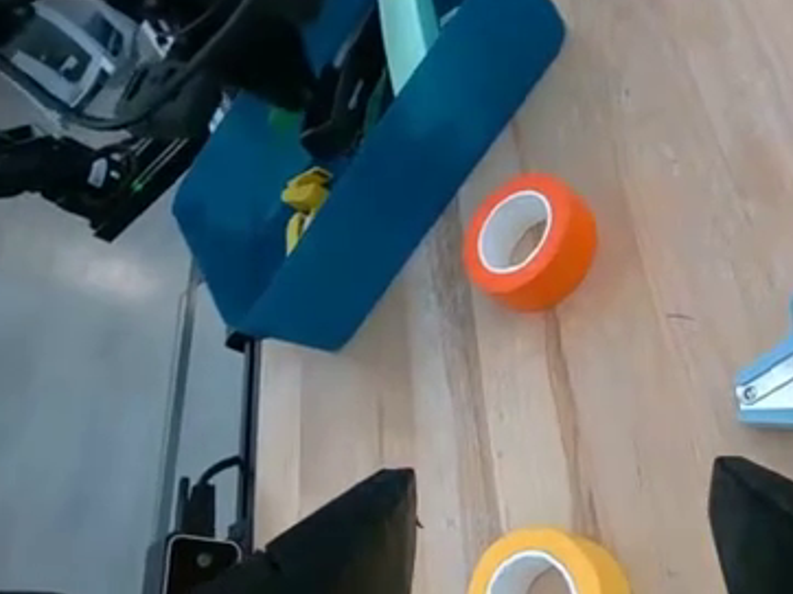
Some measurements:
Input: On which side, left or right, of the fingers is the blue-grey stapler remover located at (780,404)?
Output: Right.
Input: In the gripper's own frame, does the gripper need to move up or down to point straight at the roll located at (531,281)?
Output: Down.
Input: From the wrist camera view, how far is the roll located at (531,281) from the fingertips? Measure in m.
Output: 0.218 m.
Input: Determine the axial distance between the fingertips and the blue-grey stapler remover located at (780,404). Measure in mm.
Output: 122 mm.
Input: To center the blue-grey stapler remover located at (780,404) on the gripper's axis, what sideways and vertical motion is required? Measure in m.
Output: Right 0.085 m, down 0.039 m.
